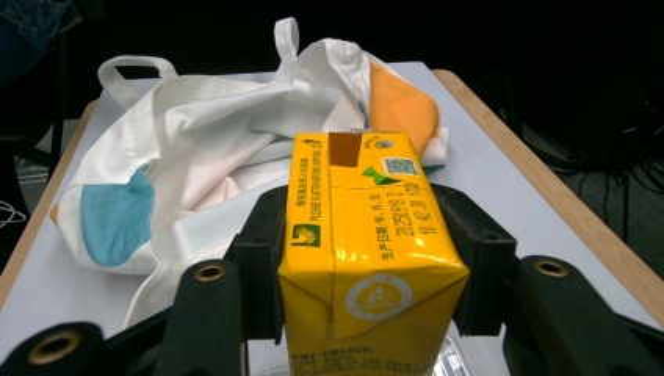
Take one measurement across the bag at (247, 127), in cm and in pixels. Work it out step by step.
True span ≈ 33.0 cm
Edge pixels: (56, 225), (380, 60)
Span in the image = √((380 − 56)² + (225 − 60)²) = 364 px
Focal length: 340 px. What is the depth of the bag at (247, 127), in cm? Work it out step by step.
Distance = focal length × true span / span in the image = 340 × 33.0 / 364 = 30.8 cm
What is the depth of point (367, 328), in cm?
7.3
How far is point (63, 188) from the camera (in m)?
0.353
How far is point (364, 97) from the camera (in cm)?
31.8
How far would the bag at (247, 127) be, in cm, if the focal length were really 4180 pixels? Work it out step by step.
Distance = focal length × true span / span in the image = 4180 × 33.0 / 364 = 379.0 cm
